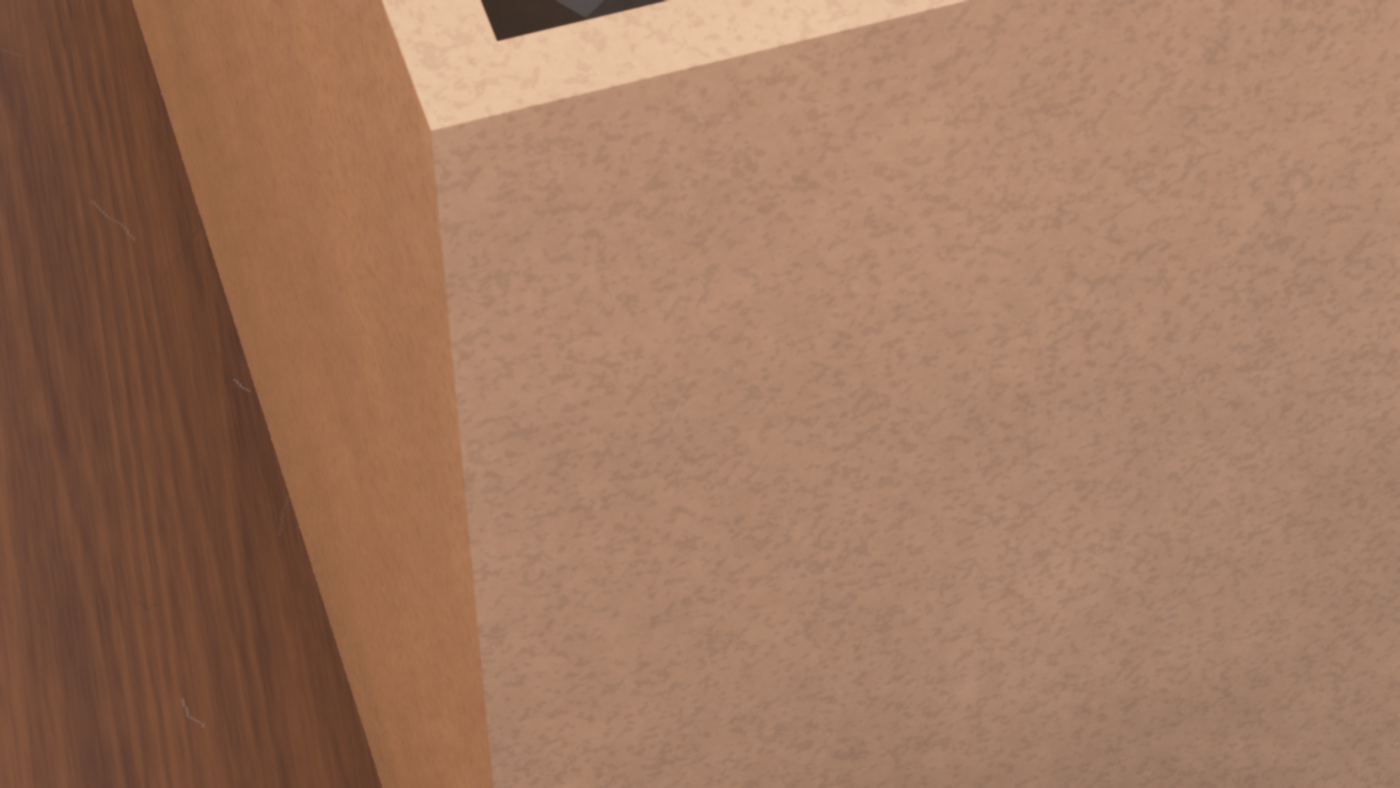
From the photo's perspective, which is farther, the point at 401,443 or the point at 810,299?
the point at 401,443

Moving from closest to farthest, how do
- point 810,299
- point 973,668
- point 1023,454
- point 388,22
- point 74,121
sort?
1. point 388,22
2. point 810,299
3. point 1023,454
4. point 973,668
5. point 74,121

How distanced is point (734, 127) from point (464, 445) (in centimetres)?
4.2

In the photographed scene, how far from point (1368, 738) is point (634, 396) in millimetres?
133

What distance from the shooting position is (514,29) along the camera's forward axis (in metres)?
0.545

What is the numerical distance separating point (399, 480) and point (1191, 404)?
0.277 ft

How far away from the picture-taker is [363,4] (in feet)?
1.023

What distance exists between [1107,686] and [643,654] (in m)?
0.061

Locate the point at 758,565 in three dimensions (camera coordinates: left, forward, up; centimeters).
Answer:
(-0.6, 35.3, -1.7)

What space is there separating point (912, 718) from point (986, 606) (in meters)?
0.019

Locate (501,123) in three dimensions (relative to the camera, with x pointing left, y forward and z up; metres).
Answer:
(0.016, 0.292, 0.022)

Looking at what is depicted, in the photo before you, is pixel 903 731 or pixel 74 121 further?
pixel 74 121

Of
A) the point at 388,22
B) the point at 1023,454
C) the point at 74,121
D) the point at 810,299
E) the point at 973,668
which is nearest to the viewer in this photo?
the point at 388,22

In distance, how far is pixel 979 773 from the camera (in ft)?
1.309

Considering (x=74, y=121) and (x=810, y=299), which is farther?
(x=74, y=121)

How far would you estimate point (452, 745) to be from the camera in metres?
0.399

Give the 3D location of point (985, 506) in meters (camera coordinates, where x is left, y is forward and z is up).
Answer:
(-0.028, 0.358, -0.011)

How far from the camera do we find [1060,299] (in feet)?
1.101

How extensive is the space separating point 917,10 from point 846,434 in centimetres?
5.6

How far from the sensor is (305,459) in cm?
49.5

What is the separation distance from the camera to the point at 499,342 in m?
0.314

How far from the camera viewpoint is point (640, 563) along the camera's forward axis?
34.7 cm

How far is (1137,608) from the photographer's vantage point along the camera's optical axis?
0.382 m
